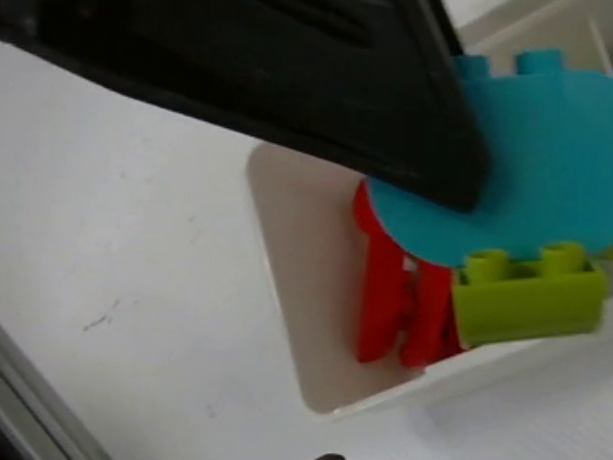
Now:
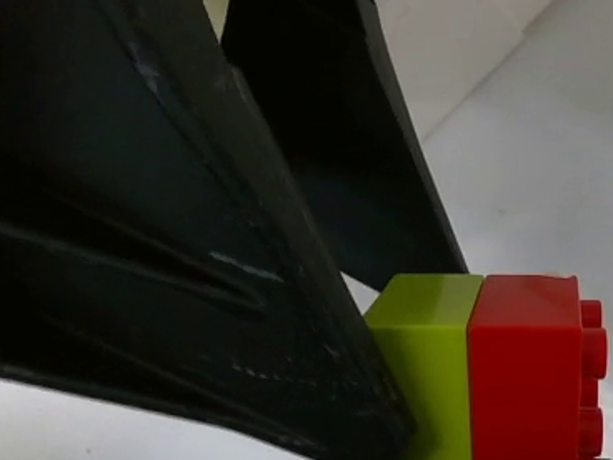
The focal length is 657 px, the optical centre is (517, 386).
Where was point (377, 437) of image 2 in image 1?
moved
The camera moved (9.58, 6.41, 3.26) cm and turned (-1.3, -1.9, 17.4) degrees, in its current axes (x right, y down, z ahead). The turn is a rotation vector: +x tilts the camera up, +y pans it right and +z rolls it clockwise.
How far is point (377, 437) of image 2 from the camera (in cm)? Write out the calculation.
Match in image 1: it moved, so can't triangulate
Depth by eye ≈ 11.4 cm
